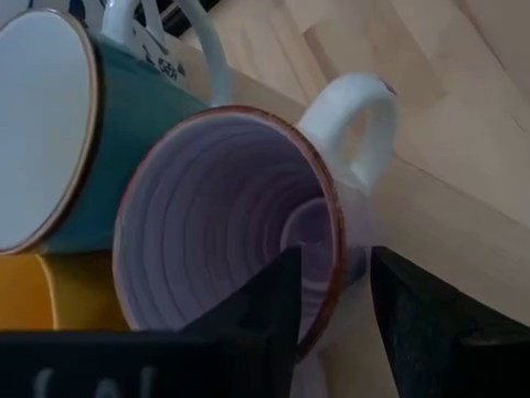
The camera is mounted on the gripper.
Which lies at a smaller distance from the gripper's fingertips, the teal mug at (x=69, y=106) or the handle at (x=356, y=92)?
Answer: handle
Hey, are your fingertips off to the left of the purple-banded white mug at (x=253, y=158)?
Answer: No
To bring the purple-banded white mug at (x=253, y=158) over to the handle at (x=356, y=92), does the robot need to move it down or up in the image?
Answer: up
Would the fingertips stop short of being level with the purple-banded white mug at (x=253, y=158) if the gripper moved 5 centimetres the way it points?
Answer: No
